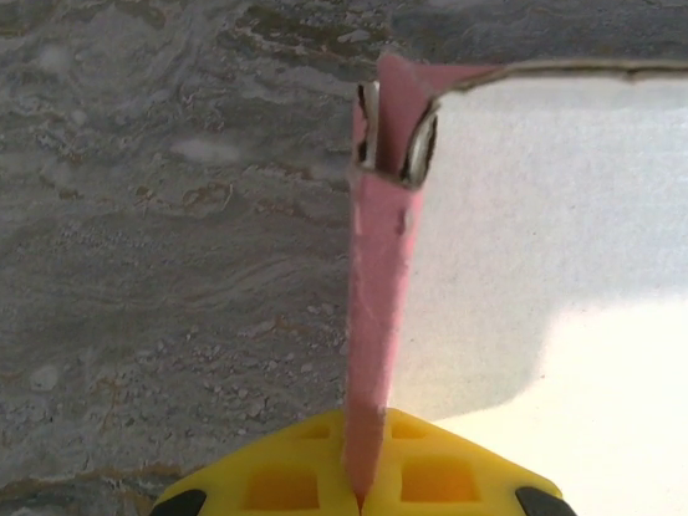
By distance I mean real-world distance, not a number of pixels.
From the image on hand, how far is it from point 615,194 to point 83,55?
27.5 centimetres

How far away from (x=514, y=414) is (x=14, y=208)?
22.6cm

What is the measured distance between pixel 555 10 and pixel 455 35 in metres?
0.055

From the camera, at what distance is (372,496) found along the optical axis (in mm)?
61

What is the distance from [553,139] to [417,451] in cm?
4.8

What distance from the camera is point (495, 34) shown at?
0.245 meters

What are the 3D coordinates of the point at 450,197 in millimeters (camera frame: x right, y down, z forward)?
(15, -8, 67)

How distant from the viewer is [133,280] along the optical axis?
0.200m

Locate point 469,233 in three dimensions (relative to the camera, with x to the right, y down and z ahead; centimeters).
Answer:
(1.8, -0.4, 7.1)

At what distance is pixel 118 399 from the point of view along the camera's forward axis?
0.590ft

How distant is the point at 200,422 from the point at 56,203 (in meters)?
0.122

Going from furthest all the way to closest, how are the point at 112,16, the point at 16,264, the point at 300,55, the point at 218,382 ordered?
the point at 112,16 → the point at 300,55 → the point at 16,264 → the point at 218,382

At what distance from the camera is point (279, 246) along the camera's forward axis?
20.2 cm

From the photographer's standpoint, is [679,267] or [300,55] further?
[300,55]

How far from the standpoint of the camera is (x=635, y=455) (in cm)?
10.6

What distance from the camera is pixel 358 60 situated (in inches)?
9.57

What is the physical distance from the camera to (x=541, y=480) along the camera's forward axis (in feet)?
0.209

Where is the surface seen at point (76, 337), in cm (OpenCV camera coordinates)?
(-10.5, 3.1, 19.1)

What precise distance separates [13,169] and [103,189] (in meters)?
0.049

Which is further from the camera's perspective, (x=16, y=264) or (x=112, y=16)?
(x=112, y=16)

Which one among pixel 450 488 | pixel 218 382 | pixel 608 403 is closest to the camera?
pixel 450 488

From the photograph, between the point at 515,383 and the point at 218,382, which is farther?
the point at 218,382

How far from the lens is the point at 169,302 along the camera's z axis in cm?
19.5
